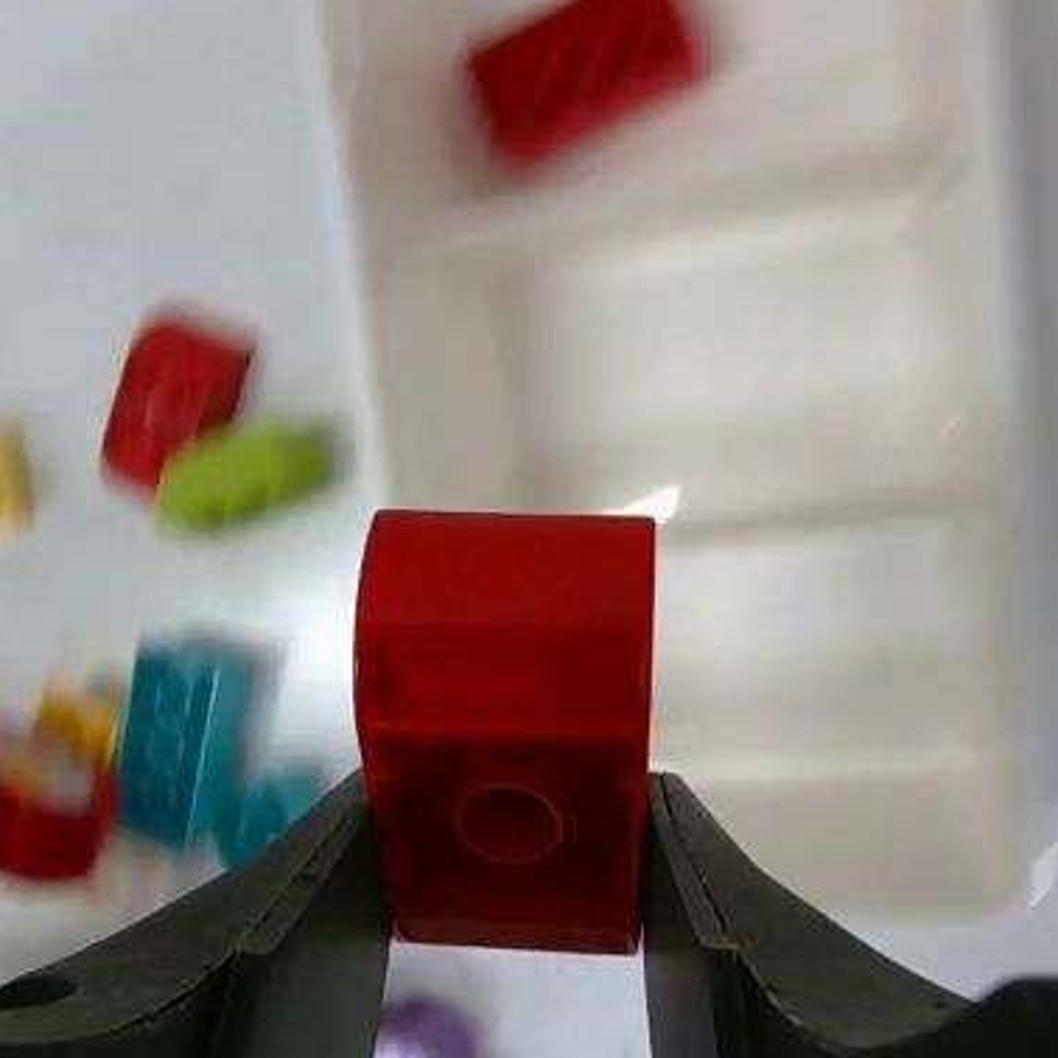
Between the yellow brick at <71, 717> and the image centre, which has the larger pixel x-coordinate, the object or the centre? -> the centre
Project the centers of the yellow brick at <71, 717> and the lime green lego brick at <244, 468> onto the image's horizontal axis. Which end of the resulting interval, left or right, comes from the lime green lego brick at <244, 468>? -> right
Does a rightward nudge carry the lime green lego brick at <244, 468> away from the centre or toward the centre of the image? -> toward the centre
